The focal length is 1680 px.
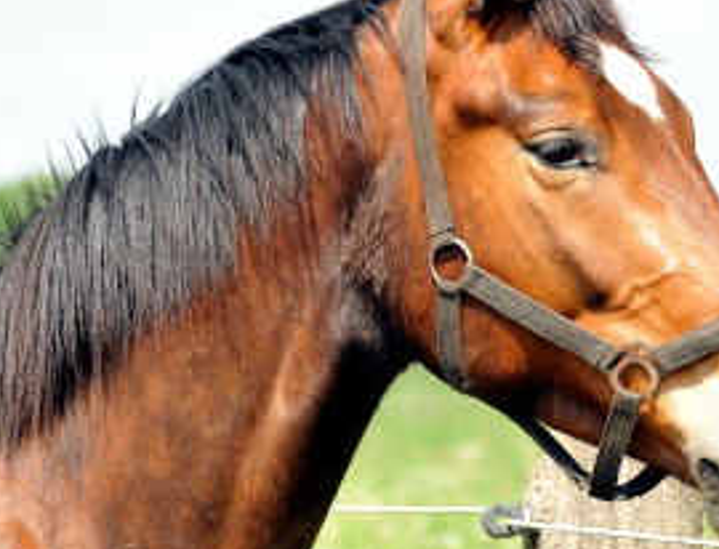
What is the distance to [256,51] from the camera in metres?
3.12

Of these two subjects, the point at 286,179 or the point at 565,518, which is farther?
the point at 565,518

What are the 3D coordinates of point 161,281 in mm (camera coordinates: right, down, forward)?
(-352, 11, 2978)

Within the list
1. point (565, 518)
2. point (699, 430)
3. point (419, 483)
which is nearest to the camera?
point (699, 430)

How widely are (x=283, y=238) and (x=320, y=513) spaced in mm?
502

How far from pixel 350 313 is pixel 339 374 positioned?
0.11 m

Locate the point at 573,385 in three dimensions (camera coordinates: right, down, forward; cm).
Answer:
(36, 18, 282)

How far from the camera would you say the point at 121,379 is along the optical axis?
298cm

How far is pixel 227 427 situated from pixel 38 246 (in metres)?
0.49

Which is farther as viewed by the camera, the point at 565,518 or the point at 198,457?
the point at 565,518

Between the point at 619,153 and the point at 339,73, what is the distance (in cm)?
53

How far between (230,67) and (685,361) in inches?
39.4

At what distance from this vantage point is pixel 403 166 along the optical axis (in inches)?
114

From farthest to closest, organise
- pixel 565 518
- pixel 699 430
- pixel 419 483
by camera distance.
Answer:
pixel 419 483
pixel 565 518
pixel 699 430

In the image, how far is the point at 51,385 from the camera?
3.00 meters

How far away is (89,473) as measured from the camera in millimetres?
2977

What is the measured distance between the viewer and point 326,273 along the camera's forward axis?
2.94 meters

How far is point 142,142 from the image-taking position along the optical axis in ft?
10.1

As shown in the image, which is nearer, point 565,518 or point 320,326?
point 320,326

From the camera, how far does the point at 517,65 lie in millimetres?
2859

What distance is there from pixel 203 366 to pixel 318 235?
305 millimetres

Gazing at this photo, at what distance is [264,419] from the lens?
293 cm

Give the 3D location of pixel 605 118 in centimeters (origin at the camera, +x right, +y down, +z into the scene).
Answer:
(40, -25, 280)
